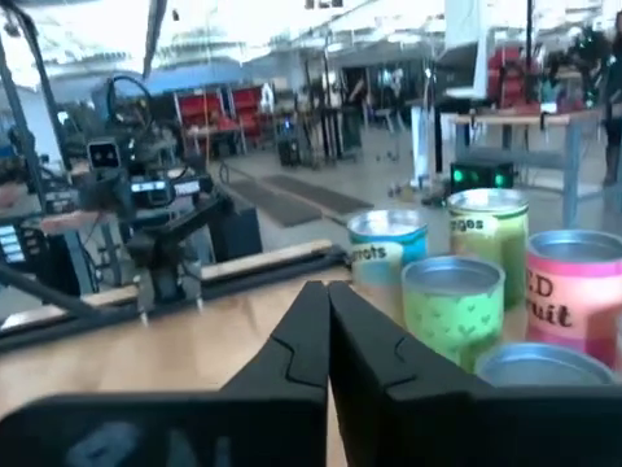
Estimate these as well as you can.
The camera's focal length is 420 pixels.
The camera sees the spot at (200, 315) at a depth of 2.6 ft.
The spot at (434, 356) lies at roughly 0.2 ft from the camera.
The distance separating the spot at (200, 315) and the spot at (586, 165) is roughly 13.1 ft.
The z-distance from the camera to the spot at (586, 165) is 12.2 ft.
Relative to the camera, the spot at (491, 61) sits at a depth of 11.4 ft.
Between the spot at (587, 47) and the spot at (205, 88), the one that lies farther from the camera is the spot at (205, 88).
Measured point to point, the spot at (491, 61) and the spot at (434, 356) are 13.0 ft apart.
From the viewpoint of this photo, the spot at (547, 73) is 10.2 ft away.
